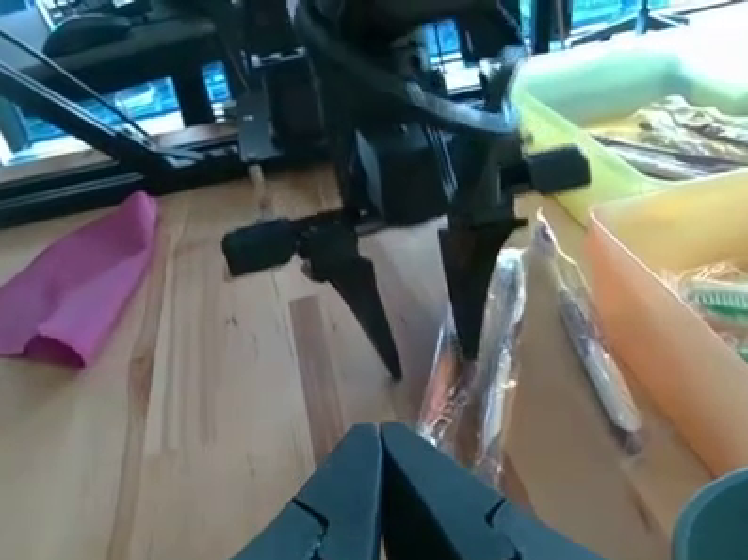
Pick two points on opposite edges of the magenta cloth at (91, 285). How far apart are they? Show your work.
True size ≈ 14.5 cm
Edges: (9, 355), (153, 234)
Apparent size = √((153 - 9)² + (355 - 234)²) = 188 px
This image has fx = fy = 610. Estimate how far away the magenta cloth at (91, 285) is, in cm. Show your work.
Depth = focal length · true size / apparent size = 610 · 14.5 / 188 = 47.0 cm
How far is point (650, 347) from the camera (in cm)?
27.6
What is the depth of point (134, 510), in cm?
28.7
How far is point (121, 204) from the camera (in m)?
0.58
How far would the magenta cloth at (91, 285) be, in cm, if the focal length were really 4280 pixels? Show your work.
Depth = focal length · true size / apparent size = 4280 · 14.5 / 188 = 330.1 cm
